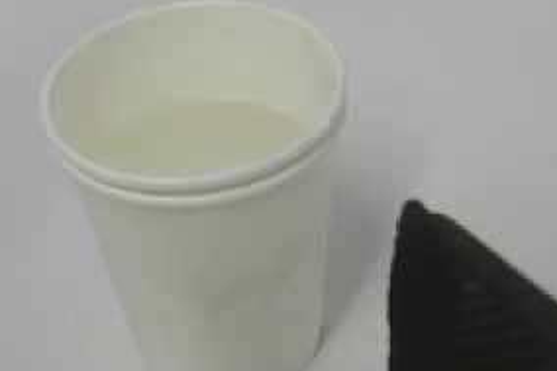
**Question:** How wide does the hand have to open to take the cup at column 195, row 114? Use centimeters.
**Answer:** 6.2cm

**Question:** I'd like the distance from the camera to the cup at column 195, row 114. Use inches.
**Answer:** 10.9in

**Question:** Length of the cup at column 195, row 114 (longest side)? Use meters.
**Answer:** 0.106m

